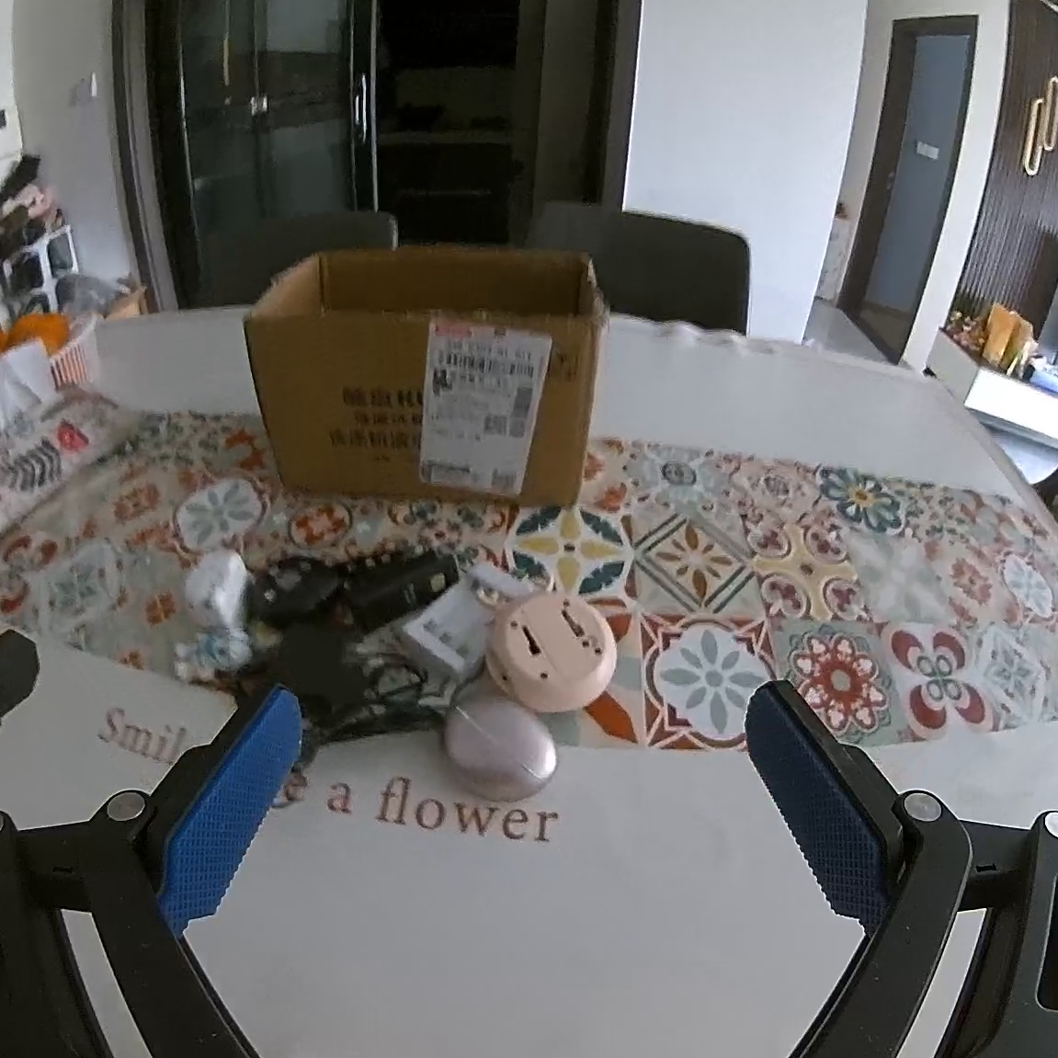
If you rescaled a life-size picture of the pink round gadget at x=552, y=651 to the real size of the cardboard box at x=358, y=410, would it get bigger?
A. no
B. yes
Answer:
B. yes
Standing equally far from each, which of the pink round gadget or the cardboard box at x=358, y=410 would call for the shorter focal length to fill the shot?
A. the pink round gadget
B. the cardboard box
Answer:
B. the cardboard box
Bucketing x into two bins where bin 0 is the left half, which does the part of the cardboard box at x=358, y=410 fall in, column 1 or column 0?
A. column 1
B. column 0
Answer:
B. column 0
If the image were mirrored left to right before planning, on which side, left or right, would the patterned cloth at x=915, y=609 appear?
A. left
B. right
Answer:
A. left
